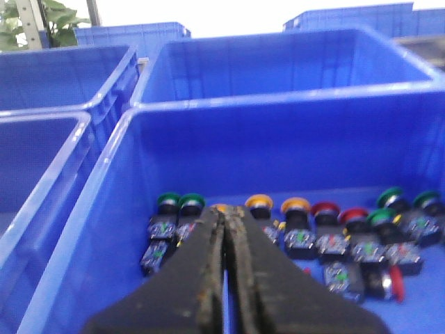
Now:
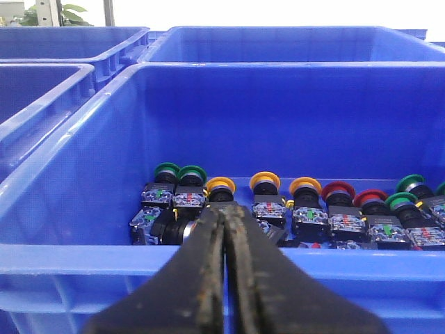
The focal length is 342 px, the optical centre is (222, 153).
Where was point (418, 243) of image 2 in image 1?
[395, 260]
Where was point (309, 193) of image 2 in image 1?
[299, 215]
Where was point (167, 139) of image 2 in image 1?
[166, 171]
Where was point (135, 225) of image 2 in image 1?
[146, 263]
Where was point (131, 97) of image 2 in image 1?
[129, 145]
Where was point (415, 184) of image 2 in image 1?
[394, 199]
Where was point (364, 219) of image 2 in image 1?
[349, 237]
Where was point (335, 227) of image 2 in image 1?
[322, 248]
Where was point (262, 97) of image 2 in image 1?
[250, 129]
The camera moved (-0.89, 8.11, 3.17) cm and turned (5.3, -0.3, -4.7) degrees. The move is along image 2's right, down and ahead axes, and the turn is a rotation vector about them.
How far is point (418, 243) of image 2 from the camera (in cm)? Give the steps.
In image 1: (395, 260)
Lens distortion: small
Without the rotation = (395, 260) rotated by (-5.3, 0.3, 4.7) degrees = (393, 311)
Parallax in y = 311 - 243 = 68 px
Pixels from centre = 311 - 153 = 158 px
Depth = (focal length * move down - pixels from centre * move ahead) / parallax = (342 * 8.11 - 158 * 3.17) / 68 = (2773.62 - 500.86) / 68 = 2272.76 / 68 = 33.4 cm
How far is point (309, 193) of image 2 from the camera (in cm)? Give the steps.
In image 1: (299, 215)
Lens distortion: small
Without the rotation = (299, 215) rotated by (-5.3, 0.3, 4.7) degrees = (296, 255)
Parallax in y = 255 - 193 = 62 px
Pixels from centre = 255 - 153 = 102 px
Depth = (focal length * move down - pixels from centre * move ahead) / parallax = (342 * 8.11 - 102 * 3.17) / 62 = (2773.62 - 323.34) / 62 = 2450.28 / 62 = 39.5 cm
